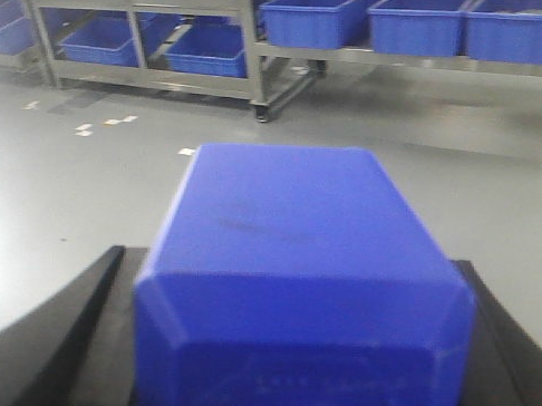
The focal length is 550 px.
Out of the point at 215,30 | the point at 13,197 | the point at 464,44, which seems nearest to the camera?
the point at 464,44

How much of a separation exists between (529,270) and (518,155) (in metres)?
0.706

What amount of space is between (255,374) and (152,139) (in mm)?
2562

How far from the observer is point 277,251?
0.086m

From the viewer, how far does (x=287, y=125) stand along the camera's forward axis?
257.5 centimetres

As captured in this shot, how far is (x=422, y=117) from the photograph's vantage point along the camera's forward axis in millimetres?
2524

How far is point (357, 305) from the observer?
3.05 inches

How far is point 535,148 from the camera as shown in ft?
7.199

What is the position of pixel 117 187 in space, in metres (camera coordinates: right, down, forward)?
(-0.614, -0.062, 2.212)

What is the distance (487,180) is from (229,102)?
1390 mm

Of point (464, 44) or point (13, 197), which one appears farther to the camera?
point (13, 197)

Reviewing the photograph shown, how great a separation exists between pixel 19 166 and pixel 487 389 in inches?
102.97

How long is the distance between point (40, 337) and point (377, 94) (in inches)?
111.77

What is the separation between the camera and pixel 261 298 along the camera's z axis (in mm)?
78

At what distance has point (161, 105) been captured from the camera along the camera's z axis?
289.4 centimetres

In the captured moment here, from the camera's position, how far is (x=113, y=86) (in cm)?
317.9

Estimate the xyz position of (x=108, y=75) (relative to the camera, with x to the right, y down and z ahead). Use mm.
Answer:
(-869, -686, 2932)

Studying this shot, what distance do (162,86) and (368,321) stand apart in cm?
286.0

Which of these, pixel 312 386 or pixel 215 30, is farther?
pixel 215 30

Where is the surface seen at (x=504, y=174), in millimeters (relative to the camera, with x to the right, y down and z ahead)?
(874, -107, 2055)

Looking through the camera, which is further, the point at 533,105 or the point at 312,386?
the point at 533,105

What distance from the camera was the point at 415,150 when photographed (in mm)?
2273

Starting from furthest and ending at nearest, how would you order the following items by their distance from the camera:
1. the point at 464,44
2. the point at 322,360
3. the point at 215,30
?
1. the point at 215,30
2. the point at 464,44
3. the point at 322,360
